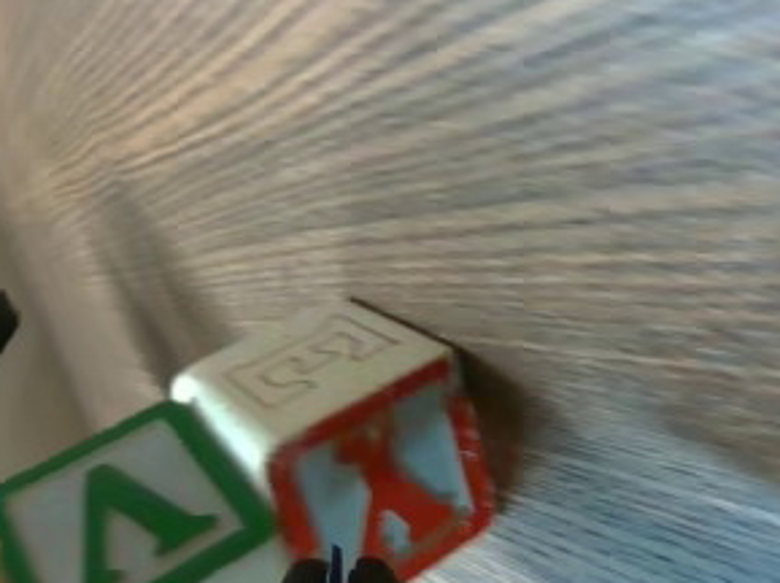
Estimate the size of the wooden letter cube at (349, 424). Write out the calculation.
Physical size ≈ 3.9 cm
Opposite edges: (278, 330), (447, 551)
Apparent size = sqrt((447 - 278)^2 + (551 - 330)^2) = 278 px
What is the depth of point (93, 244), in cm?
32.1
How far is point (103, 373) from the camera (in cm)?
47.6
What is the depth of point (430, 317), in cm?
11.8
